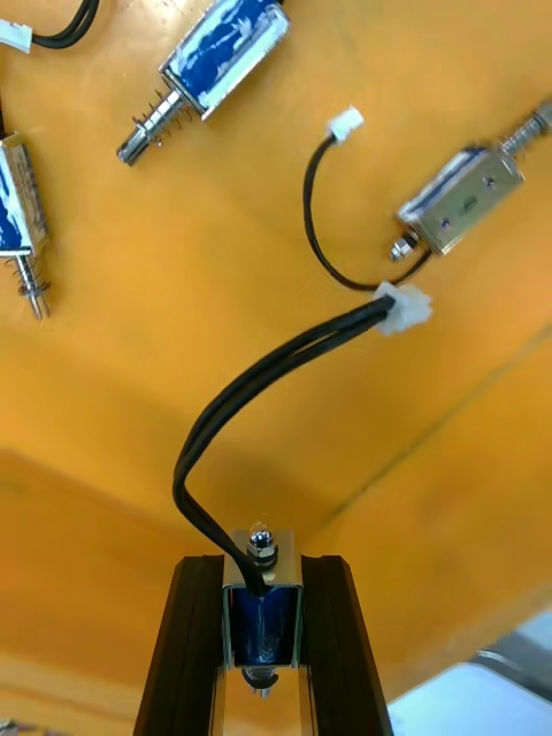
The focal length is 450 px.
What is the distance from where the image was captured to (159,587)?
0.585ft

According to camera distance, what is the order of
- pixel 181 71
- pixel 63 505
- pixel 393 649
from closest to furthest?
pixel 181 71
pixel 393 649
pixel 63 505

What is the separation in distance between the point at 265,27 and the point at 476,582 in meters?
0.165

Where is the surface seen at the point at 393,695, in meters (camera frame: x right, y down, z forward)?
(0.045, 0.118, 0.156)

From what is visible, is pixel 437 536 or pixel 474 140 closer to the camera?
pixel 474 140

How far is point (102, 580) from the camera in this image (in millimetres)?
166

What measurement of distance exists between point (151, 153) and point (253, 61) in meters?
0.038

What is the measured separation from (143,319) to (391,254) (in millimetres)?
83

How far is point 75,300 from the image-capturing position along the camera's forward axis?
0.484ft

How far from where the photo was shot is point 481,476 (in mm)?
158

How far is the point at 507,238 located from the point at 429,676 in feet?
0.481

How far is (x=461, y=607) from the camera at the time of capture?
0.139 m

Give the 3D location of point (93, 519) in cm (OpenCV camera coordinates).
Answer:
(-6.9, 6.6, 18.2)

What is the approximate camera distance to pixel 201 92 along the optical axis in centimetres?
10.9

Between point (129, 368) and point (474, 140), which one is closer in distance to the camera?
point (474, 140)

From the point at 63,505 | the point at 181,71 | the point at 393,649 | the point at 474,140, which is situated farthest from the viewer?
the point at 63,505

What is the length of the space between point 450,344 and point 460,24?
96 mm

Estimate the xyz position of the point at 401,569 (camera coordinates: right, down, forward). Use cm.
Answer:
(5.0, 7.8, 16.4)

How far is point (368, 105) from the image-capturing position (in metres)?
0.124

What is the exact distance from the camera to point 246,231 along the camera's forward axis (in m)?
0.139

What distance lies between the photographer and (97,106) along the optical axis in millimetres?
120

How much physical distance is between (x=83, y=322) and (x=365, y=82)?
0.112 meters
